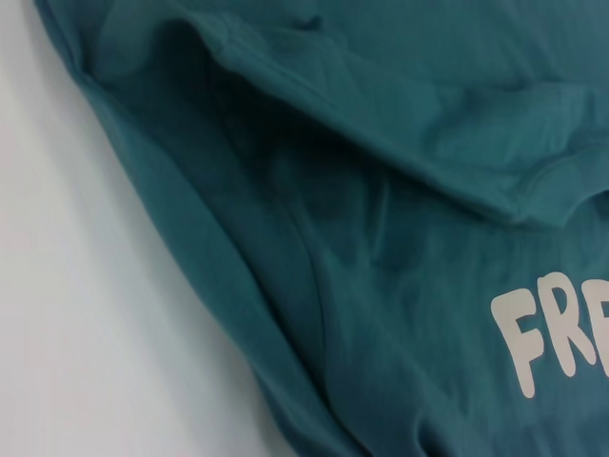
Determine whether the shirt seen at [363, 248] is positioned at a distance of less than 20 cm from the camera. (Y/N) N.
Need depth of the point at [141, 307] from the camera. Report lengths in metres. That's 0.186 m.
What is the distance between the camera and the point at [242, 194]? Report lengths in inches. Roughly 8.3 in from the viewpoint.
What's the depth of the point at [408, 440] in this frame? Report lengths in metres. It's roughly 0.215 m from the lens.
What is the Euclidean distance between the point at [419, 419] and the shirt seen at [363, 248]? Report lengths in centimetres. Just about 6.9 cm.
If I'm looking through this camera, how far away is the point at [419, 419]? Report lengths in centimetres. Around 22.0 cm.
